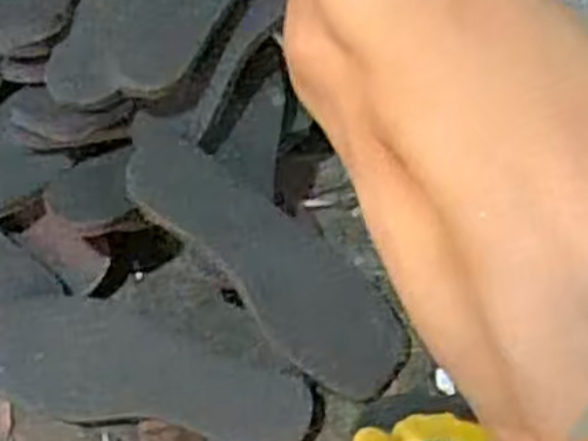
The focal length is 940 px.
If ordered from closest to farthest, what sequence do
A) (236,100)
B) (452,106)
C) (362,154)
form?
(452,106) → (362,154) → (236,100)

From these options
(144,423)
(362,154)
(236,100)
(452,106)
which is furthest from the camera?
(236,100)

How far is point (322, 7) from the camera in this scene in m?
0.439

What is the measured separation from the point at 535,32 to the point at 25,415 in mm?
499

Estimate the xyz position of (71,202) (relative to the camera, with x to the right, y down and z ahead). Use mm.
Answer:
(-186, -15, 784)

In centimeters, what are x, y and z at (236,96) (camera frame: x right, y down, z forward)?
(-4.9, -10.4, 79.6)

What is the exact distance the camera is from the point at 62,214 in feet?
2.561

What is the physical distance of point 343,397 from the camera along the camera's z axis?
732 millimetres

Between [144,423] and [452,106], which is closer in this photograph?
[452,106]

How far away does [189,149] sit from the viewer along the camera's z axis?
781mm

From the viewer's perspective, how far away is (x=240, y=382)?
742mm

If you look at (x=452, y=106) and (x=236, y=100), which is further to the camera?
(x=236, y=100)

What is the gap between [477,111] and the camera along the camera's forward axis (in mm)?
444

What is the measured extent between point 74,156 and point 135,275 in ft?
0.380

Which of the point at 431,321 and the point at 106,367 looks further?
the point at 106,367

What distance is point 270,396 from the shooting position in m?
0.734

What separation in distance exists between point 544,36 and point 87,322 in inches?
18.35

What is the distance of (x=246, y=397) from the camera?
733 millimetres

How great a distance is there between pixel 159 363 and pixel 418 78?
392 millimetres

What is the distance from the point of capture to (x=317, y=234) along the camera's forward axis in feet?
2.668

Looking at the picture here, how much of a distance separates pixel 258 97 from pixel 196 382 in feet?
0.809

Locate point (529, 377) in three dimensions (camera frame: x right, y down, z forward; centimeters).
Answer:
(11.7, 7.8, 46.8)

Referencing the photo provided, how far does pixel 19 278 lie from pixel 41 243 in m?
0.035
